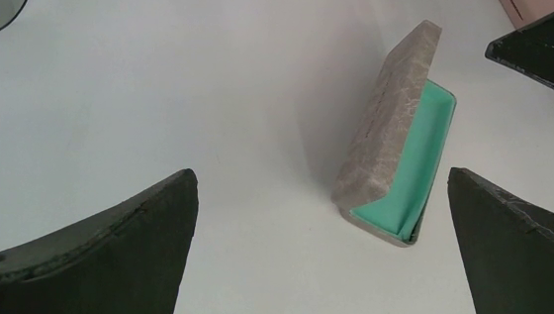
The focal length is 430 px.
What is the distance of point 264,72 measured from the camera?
37.1 cm

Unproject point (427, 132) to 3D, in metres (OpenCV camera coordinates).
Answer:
(0.143, -0.023, 0.390)

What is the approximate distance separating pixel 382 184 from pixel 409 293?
11.7 cm

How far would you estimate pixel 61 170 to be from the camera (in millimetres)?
310

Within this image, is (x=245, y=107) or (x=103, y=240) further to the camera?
(x=245, y=107)

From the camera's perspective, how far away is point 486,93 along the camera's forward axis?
42.6 centimetres

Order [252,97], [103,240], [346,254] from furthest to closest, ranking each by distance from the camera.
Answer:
[252,97] → [346,254] → [103,240]

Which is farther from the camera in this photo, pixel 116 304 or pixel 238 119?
pixel 238 119

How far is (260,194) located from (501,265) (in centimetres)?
24.4

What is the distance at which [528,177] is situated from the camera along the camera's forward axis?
15.90 inches

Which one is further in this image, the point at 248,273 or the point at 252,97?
the point at 252,97

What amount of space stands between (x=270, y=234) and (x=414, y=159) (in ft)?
0.48

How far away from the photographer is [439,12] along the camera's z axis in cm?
44.7

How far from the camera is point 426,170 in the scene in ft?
1.22

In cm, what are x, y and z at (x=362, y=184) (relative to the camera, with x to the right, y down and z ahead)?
(5.8, 1.8, 28.4)

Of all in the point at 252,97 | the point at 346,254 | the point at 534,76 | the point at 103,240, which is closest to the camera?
the point at 103,240

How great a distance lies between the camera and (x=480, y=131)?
408 millimetres

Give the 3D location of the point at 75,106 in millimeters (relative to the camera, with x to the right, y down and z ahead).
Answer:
(-144, -37, 326)

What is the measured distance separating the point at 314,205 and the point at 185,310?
11.9cm

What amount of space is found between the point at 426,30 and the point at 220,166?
19.4 cm

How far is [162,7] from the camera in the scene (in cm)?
36.8

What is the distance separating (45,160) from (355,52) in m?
0.27

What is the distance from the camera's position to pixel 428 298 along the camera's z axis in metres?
0.34
